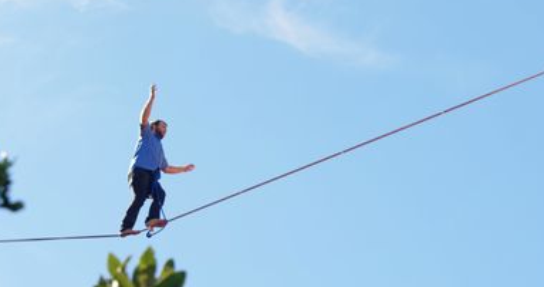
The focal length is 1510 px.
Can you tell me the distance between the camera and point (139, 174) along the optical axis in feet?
75.3

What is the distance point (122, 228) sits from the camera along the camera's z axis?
23002mm

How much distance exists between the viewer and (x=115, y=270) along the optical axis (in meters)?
10.9

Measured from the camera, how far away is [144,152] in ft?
75.8

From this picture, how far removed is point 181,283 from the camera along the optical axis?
10.8 meters

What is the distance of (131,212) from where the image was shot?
23005mm

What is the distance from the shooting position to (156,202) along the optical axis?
23.1 meters

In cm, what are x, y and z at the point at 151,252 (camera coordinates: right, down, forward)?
(-87, 78, 1091)

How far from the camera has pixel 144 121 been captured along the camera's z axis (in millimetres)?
23376

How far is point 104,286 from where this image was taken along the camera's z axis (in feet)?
35.6

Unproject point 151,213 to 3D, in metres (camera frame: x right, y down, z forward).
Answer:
(-1.83, 1.07, 22.99)
